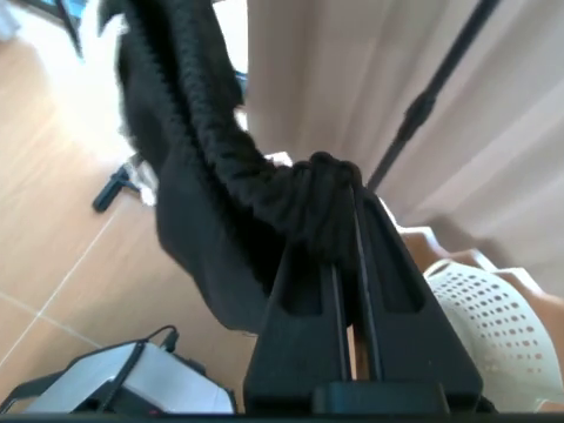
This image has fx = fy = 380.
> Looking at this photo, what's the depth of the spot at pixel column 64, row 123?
About 1427 mm from the camera.
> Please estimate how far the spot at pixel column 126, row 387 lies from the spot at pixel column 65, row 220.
Approximately 640 mm.
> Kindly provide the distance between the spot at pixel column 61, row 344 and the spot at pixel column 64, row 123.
approx 766 mm
